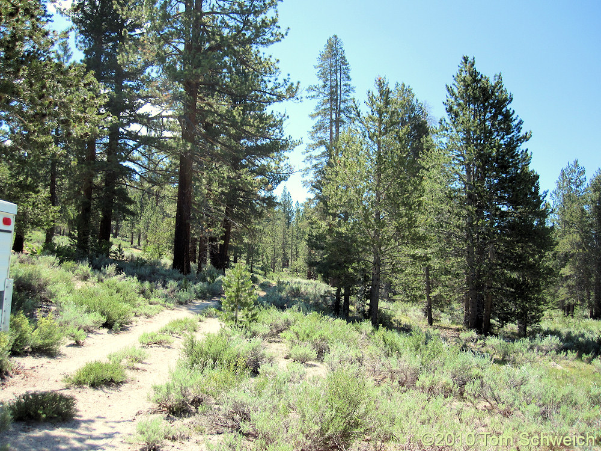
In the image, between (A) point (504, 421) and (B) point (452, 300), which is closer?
(A) point (504, 421)

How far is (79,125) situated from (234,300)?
4.92 metres

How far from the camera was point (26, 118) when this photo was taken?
6031 mm

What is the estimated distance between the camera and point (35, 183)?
11.3 meters

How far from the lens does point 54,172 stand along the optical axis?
640 inches

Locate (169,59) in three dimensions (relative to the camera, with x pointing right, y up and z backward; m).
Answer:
(-5.13, 6.50, -12.44)

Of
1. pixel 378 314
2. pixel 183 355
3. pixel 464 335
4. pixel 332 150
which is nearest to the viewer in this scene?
pixel 183 355

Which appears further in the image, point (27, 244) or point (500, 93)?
point (27, 244)

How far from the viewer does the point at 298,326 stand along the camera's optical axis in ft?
25.2

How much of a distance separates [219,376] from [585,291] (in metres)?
37.6

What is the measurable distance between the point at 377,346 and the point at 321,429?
3.84 meters

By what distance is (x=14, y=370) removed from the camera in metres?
4.03

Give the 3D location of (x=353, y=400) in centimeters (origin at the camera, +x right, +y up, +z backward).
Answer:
(62, -204, -371)

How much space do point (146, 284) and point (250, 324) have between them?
15.5ft

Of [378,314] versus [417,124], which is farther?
[417,124]

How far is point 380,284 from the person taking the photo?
45.7 ft

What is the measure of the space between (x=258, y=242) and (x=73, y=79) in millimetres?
20700

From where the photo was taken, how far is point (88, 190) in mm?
14406

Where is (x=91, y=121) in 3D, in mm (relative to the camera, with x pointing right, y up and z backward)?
(-4517, 2236, -6832)

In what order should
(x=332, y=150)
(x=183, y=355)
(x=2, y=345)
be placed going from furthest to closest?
(x=332, y=150)
(x=183, y=355)
(x=2, y=345)

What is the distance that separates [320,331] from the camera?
732cm

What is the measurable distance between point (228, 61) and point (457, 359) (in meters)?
12.4

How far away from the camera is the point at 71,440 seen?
3014 mm
